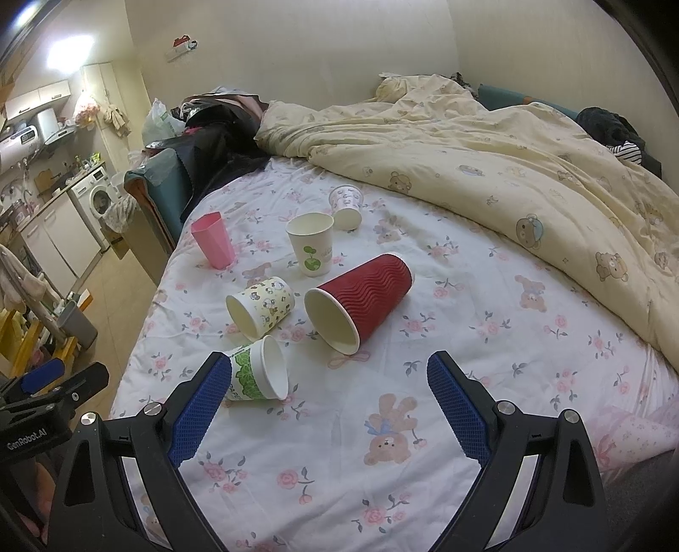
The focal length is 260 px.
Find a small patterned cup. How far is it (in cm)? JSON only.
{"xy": [255, 309], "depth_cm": 29.4}
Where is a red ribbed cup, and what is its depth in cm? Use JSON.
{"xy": [345, 309], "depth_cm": 25.2}
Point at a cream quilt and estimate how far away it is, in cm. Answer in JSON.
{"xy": [522, 171], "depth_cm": 41.3}
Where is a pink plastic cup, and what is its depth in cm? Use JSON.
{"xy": [208, 230], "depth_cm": 40.5}
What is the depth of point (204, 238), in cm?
41.2
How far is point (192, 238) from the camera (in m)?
0.520
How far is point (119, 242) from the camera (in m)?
0.845
